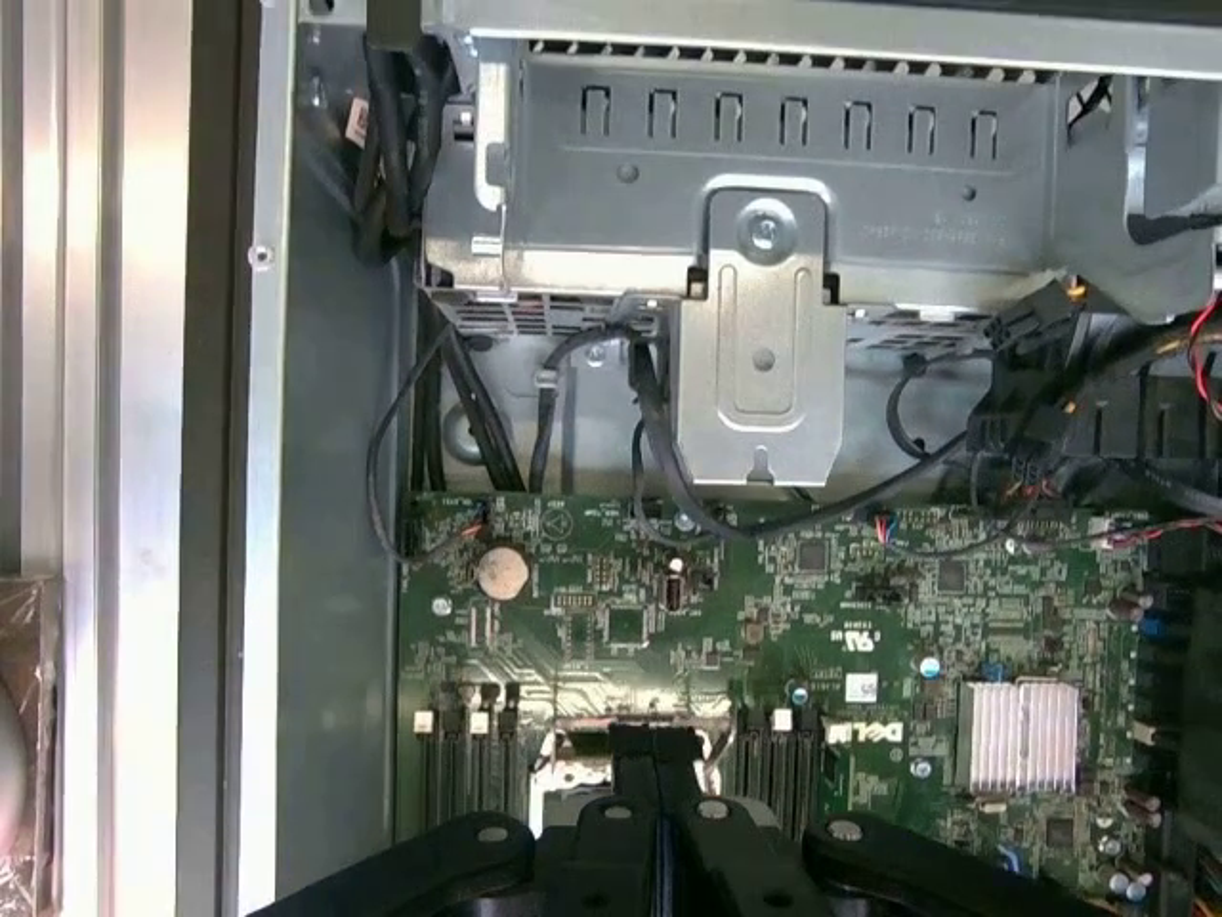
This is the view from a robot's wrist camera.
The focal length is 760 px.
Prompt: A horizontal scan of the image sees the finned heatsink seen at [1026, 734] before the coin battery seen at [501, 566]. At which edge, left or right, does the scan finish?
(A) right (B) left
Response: (B)

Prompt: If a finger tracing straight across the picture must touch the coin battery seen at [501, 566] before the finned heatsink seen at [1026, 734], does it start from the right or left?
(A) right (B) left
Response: (B)

